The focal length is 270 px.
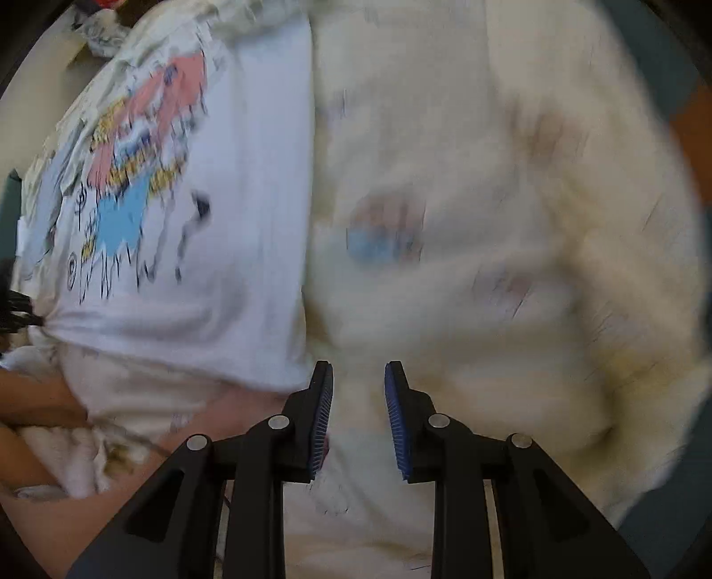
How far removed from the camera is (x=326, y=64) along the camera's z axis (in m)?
0.15

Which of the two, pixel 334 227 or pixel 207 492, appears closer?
pixel 207 492

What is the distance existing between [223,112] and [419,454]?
0.889ft

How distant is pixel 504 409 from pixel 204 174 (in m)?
0.27

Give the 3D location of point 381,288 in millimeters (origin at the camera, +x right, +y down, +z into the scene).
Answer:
(13, -4, 139)

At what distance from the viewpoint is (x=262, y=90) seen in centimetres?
17.0

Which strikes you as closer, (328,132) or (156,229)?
(328,132)

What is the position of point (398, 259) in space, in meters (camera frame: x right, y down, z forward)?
(0.021, -0.018, 0.136)

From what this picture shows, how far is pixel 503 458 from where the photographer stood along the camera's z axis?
6.0 centimetres

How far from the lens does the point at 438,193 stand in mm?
125

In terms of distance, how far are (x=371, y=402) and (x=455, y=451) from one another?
3.18 inches

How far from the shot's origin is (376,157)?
5.55 inches

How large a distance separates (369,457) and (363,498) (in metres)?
0.03

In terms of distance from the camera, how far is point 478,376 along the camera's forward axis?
127mm

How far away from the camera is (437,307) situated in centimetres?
12.7

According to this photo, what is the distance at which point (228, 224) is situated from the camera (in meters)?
0.18

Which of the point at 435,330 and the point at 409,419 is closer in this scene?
the point at 409,419
